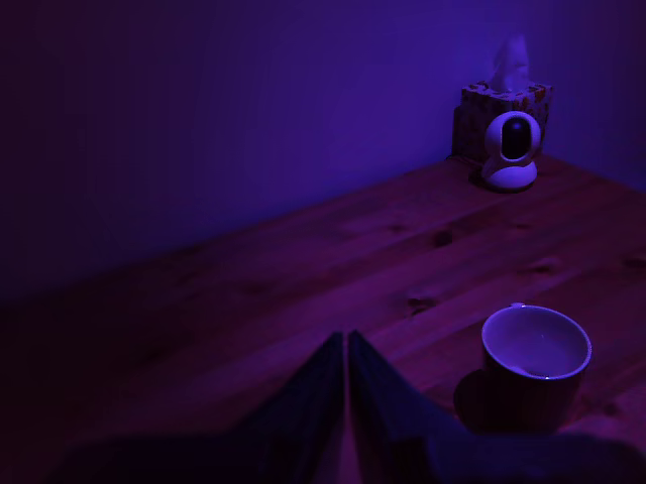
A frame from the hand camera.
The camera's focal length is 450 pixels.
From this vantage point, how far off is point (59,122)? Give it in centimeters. 56.0
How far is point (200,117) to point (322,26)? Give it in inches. 8.3
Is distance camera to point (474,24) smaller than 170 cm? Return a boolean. true
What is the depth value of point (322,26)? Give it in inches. 24.9
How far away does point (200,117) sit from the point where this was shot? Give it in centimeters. 62.6
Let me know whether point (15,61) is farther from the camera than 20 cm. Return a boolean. true
